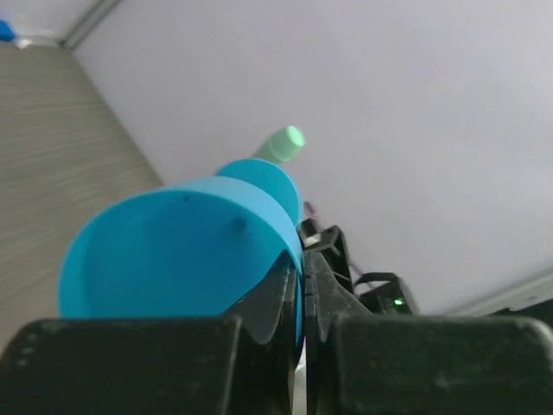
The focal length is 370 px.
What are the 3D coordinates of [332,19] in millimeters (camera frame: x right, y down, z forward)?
(111, -372, 730)

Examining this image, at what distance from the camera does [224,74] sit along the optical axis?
0.823 meters

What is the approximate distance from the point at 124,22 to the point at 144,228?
0.861 meters

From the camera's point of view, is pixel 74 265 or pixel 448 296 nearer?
pixel 74 265

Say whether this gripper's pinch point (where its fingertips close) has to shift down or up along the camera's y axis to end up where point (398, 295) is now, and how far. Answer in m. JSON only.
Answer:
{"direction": "down", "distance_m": 0.080}

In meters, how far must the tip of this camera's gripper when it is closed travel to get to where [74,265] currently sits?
0.079

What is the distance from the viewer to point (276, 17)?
75.8 centimetres

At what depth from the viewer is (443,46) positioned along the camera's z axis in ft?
2.265

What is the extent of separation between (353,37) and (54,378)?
0.799 metres

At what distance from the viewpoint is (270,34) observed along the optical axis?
0.770 m

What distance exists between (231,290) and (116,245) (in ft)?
0.172

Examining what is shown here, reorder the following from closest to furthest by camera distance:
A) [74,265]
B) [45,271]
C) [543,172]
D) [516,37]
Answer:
[74,265] → [45,271] → [516,37] → [543,172]

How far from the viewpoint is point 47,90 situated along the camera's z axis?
759 mm

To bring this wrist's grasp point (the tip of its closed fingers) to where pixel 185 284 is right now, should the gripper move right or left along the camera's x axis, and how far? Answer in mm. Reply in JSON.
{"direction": "left", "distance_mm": 48}

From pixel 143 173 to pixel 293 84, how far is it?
15.29 inches

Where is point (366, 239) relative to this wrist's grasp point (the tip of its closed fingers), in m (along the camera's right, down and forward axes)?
(0.201, 0.056, 0.703)

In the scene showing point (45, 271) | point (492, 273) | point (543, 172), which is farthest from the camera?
point (492, 273)

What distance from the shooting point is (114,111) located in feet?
2.916

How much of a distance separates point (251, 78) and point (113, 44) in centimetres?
33.4

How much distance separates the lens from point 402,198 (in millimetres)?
801

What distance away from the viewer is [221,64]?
81.7 cm

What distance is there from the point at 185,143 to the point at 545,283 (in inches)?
34.40

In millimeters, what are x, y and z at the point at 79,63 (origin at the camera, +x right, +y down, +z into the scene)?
(-444, -326, 877)

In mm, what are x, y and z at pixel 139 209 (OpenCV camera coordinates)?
(-51, 1, 143)

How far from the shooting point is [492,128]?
0.711 metres

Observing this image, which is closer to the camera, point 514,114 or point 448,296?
point 514,114
